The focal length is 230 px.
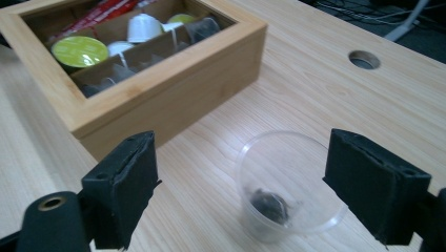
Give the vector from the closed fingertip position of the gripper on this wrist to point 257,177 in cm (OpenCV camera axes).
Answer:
(2.1, 3.8, 8.2)

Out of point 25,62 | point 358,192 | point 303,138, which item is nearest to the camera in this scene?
point 358,192

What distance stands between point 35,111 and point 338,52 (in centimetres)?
44.9

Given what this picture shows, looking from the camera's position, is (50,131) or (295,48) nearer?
(50,131)

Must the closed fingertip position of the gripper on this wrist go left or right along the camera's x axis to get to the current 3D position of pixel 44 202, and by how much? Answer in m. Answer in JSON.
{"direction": "left", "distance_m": 0.054}

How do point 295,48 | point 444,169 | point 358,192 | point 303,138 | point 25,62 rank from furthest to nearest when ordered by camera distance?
point 295,48
point 444,169
point 25,62
point 303,138
point 358,192

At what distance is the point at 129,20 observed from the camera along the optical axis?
0.294 metres

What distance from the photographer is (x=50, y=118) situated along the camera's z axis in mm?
282

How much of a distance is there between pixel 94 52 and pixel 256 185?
22.9 cm

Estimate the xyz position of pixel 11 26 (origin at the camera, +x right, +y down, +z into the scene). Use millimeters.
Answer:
(-227, -107, 245)

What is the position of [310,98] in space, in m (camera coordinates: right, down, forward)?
(0.121, -0.038, 0.314)

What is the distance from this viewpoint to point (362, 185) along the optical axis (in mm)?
76

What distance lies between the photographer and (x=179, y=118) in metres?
0.255

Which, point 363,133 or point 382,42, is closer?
point 363,133

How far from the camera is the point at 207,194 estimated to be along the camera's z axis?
23.1 cm

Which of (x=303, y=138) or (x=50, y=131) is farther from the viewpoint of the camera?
(x=50, y=131)

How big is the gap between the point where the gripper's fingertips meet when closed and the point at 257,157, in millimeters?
75

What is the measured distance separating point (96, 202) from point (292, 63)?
34.9cm

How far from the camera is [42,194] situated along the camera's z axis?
0.743ft

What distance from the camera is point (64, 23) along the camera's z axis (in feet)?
1.014

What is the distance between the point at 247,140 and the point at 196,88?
86 mm

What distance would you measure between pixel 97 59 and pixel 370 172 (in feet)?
0.902

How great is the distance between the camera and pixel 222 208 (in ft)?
0.733

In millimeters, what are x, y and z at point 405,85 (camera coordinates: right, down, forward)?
(268, -59, 332)

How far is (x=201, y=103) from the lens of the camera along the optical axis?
26.7 centimetres

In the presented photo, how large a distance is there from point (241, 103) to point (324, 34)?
231 mm

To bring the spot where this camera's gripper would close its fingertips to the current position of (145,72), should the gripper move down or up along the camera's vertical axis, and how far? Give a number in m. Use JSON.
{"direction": "up", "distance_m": 0.055}
